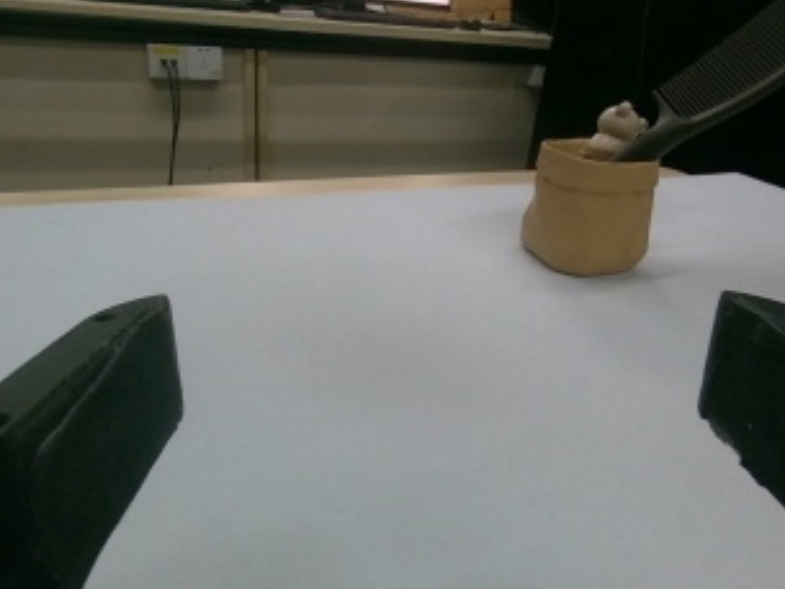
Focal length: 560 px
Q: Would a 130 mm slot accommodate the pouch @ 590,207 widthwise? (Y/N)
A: Y
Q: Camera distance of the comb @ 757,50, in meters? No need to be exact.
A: 0.32 m
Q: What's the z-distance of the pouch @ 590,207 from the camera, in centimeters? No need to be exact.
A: 35 cm
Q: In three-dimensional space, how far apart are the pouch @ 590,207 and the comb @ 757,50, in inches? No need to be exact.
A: 5 in
